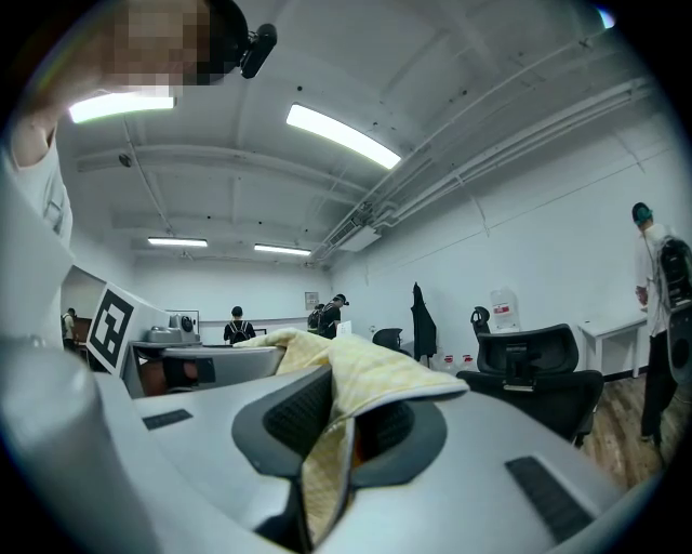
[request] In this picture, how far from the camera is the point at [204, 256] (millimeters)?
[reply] 3098 millimeters
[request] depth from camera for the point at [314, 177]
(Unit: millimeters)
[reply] 2325 millimeters
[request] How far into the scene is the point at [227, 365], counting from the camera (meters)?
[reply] 0.110 meters
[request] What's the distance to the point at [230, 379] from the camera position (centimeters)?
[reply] 10.8 centimeters
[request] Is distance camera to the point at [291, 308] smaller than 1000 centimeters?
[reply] yes
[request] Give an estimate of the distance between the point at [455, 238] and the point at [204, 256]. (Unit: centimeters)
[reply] 502.9 centimeters
